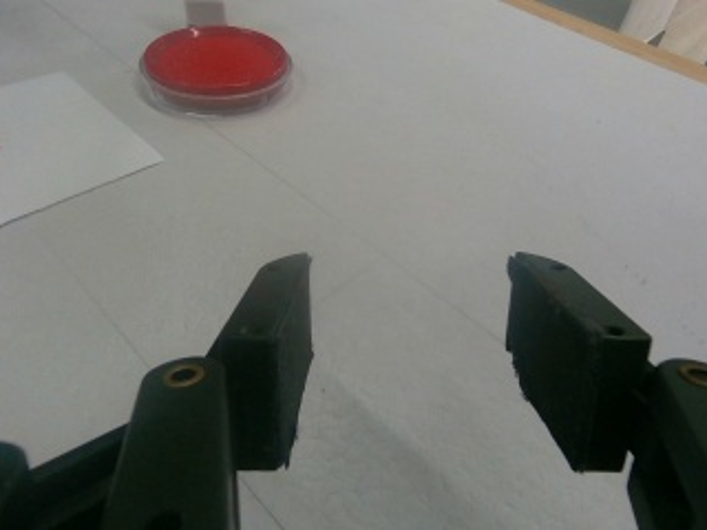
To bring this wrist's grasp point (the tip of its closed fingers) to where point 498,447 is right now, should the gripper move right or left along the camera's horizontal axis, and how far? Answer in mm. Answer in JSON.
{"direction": "right", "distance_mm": 31}

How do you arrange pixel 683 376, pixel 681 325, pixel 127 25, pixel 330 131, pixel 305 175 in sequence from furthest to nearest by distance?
1. pixel 127 25
2. pixel 330 131
3. pixel 305 175
4. pixel 681 325
5. pixel 683 376

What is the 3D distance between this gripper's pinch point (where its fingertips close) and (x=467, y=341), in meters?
0.065

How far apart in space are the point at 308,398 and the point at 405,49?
0.851ft

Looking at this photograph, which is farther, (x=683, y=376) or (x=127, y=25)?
(x=127, y=25)

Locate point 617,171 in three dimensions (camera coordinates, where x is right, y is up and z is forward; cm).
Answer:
(13.8, 4.9, 24.6)

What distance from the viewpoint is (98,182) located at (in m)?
0.207

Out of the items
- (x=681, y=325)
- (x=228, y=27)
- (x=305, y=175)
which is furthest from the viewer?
(x=228, y=27)

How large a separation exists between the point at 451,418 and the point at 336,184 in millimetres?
117

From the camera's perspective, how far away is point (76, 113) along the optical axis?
24.0 centimetres

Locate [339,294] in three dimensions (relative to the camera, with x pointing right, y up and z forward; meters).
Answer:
(-0.005, -0.011, 0.177)

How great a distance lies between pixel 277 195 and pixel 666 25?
7.470 ft

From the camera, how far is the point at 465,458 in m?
0.140

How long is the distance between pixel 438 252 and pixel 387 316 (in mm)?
40

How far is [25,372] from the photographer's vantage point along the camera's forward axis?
147 millimetres

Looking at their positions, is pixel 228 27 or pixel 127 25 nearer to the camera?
pixel 228 27

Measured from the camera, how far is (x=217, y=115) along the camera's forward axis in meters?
0.248

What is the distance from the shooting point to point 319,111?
25.9 centimetres

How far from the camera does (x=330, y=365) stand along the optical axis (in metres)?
0.157

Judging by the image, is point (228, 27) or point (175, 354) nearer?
point (175, 354)

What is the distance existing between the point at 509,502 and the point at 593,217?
0.141 m

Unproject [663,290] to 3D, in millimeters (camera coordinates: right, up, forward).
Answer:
(127, -10, 192)

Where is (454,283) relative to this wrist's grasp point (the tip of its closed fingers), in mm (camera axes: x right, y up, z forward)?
(27, -1, 73)

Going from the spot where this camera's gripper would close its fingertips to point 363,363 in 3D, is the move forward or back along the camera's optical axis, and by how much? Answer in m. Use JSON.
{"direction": "forward", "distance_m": 0.047}

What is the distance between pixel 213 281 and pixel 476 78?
21.8 cm

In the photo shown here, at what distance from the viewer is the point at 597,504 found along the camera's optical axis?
13.4 cm

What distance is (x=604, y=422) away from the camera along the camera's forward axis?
7.1cm
